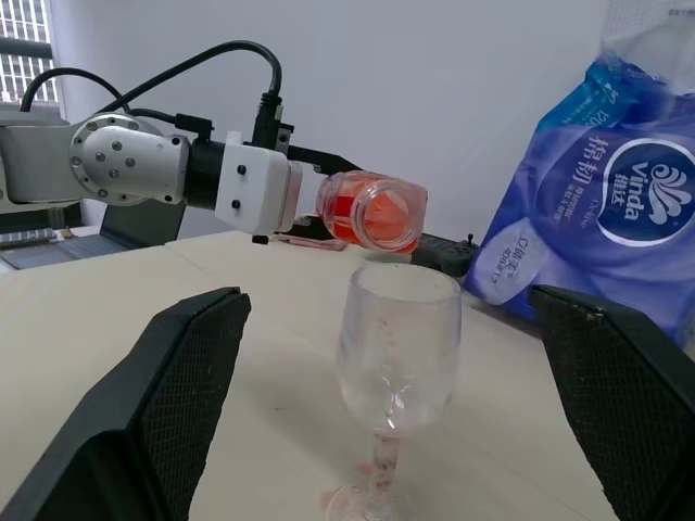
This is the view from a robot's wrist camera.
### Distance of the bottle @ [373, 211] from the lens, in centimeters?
24 cm

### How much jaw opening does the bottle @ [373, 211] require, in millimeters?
42 mm

